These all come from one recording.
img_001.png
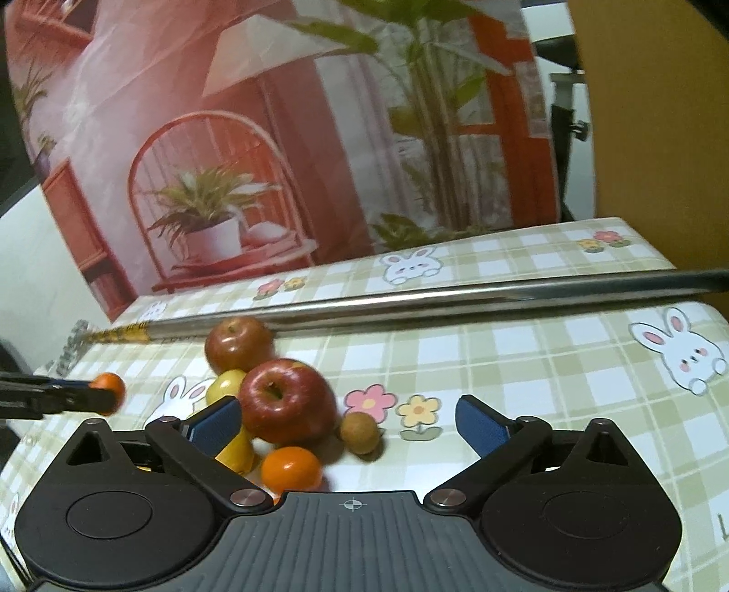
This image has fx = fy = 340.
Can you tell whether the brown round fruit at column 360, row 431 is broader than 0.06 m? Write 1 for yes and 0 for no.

0

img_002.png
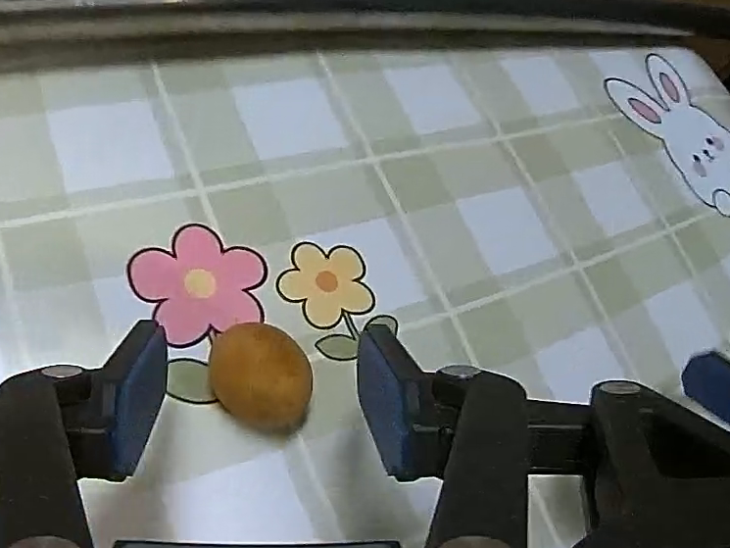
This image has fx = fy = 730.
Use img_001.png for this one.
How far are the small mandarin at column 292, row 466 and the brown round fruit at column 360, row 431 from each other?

about 0.049 m

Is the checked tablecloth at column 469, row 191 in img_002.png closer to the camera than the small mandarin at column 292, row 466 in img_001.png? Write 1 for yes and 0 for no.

0

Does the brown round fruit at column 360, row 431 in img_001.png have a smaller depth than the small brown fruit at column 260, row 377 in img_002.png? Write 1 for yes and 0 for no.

0

